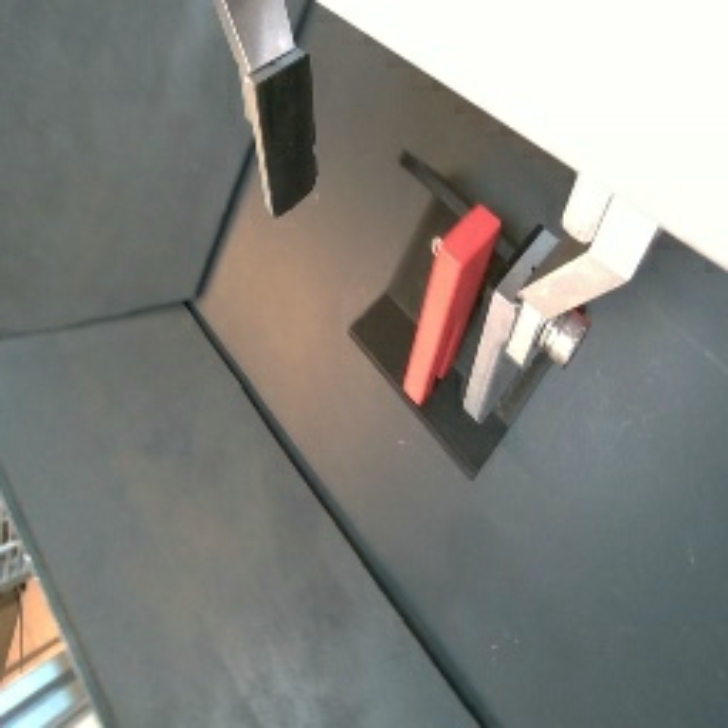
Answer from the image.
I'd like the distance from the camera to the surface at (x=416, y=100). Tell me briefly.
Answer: The surface at (x=416, y=100) sits 33.0cm from the camera.
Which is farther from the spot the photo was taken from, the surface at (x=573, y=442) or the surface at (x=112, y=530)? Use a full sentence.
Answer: Between the surface at (x=112, y=530) and the surface at (x=573, y=442), the one that lies farther from the camera is the surface at (x=112, y=530).
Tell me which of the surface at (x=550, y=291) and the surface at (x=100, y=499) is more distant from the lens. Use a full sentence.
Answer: Measured from the camera, the farther of the surface at (x=550, y=291) and the surface at (x=100, y=499) is the surface at (x=100, y=499).
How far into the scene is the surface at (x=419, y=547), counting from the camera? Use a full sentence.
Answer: The distance from the camera to the surface at (x=419, y=547) is 35.7cm.
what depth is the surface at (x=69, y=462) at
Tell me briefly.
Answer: Measured from the camera, the surface at (x=69, y=462) is 40.4cm away.
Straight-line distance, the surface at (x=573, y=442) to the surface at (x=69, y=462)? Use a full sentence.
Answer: distance from the surface at (x=573, y=442) to the surface at (x=69, y=462) is roughly 42.3cm
